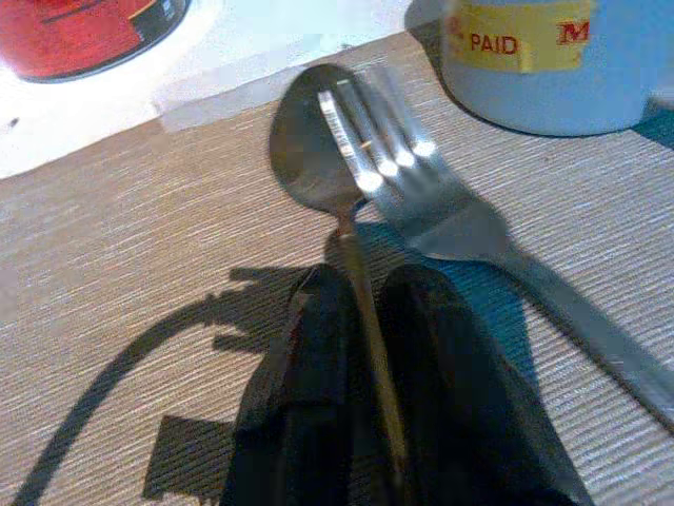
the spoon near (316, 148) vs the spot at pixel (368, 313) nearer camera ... The spot at pixel (368, 313)
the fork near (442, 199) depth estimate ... 12.5 cm
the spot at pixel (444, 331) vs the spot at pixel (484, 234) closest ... The spot at pixel (444, 331)
